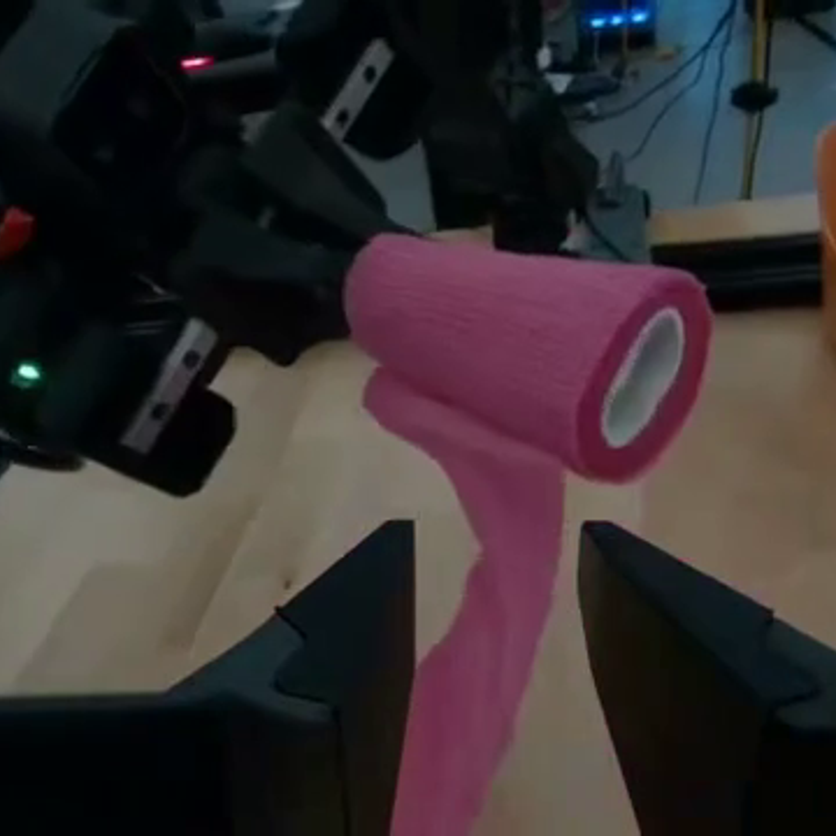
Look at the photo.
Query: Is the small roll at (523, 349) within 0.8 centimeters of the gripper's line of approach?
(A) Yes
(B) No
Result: B
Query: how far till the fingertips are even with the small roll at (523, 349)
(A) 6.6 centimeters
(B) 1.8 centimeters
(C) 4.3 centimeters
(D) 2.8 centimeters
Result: C
